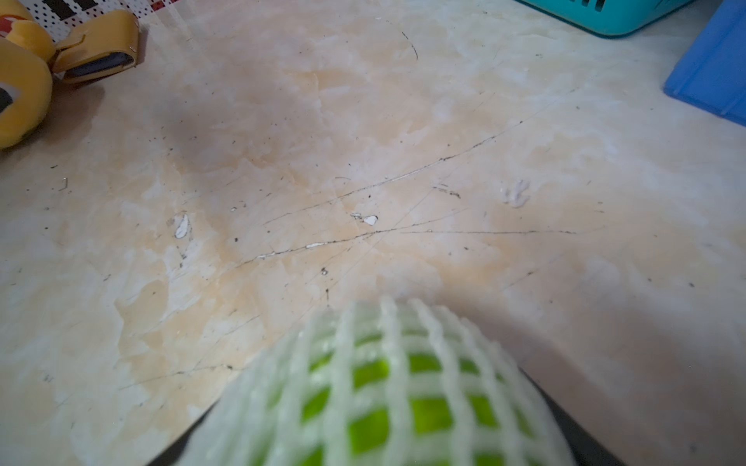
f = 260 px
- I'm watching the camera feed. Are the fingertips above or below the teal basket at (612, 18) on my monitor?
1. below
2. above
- 1
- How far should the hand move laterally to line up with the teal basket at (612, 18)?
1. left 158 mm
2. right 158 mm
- 2
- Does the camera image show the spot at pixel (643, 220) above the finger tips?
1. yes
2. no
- 1
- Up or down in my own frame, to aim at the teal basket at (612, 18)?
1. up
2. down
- 1
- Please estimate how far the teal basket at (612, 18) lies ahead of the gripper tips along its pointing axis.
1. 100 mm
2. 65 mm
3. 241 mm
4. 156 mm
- 4
